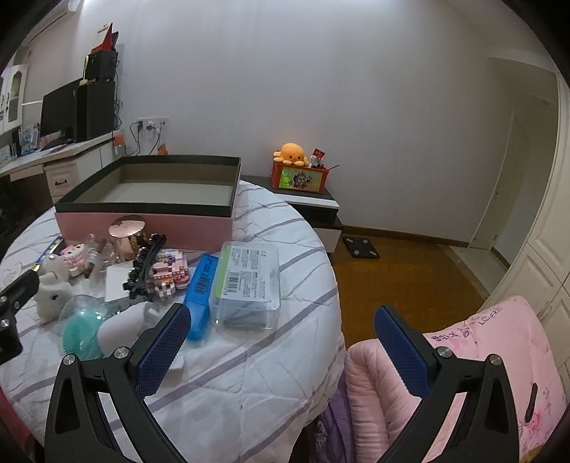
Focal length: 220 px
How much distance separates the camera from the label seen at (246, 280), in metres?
around 0.189 metres
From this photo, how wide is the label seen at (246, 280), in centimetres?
around 4.0 centimetres
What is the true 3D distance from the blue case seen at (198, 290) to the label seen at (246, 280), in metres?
around 0.047 metres
